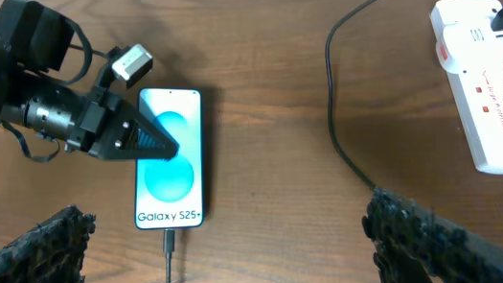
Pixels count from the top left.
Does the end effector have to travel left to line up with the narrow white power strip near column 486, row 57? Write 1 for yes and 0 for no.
0
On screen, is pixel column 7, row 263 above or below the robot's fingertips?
below
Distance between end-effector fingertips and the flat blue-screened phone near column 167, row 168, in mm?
257 millimetres
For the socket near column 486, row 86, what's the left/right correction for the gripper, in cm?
right 27.7 centimetres
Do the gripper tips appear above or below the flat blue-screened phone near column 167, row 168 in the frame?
below
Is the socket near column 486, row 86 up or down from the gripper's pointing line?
down
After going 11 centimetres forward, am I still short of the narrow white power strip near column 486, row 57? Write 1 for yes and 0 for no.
1
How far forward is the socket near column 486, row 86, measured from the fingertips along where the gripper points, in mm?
229 millimetres
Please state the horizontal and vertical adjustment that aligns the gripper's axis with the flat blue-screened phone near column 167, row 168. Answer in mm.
left 54 millimetres, then down 128 millimetres
